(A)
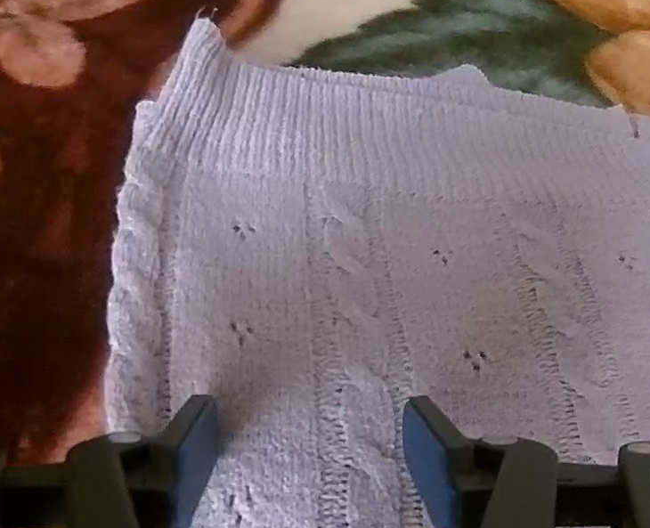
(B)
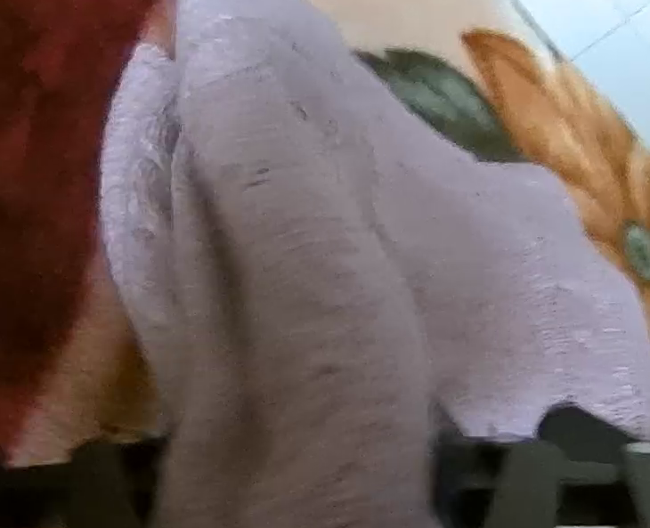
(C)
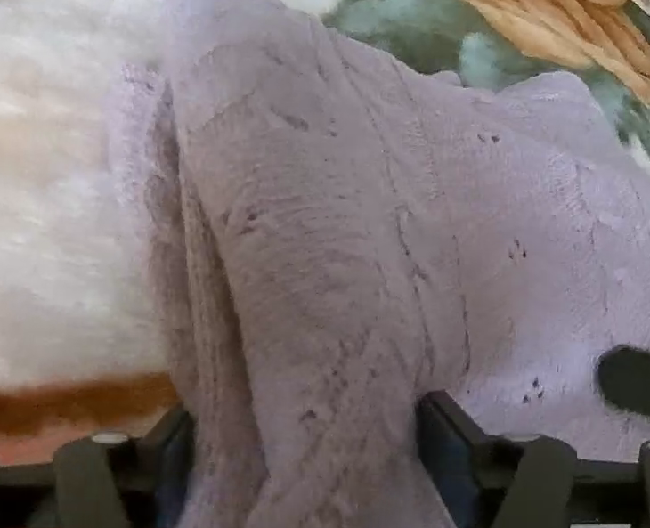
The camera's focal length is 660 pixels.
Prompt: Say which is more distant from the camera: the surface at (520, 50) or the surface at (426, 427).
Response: The surface at (520, 50).

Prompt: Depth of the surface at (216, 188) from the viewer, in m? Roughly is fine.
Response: Around 0.15 m.

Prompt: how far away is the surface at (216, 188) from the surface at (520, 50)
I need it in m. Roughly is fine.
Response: Somewhere around 0.34 m.

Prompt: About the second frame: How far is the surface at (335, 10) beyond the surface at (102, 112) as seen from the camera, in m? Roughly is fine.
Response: Depth difference is 0.19 m.

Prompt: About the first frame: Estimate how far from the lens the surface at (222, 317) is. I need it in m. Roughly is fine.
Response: Maybe 0.20 m.

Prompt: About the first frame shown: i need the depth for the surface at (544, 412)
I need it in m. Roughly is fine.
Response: Depth: 0.20 m.

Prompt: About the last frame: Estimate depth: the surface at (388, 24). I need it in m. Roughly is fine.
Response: Somewhere near 0.35 m.

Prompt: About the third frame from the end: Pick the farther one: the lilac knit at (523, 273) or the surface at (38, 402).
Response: The lilac knit at (523, 273), by depth.

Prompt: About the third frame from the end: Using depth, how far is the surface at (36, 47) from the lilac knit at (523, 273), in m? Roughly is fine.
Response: The distance is about 0.26 m.

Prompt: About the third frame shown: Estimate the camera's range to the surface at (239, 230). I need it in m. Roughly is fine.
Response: The camera is 0.15 m from the surface at (239, 230).

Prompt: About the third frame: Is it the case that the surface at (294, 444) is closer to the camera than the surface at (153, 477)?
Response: no

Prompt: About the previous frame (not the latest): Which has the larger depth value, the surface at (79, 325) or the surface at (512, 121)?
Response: The farther one is the surface at (512, 121).

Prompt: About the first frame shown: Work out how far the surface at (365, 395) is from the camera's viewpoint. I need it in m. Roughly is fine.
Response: 0.19 m, roughly.

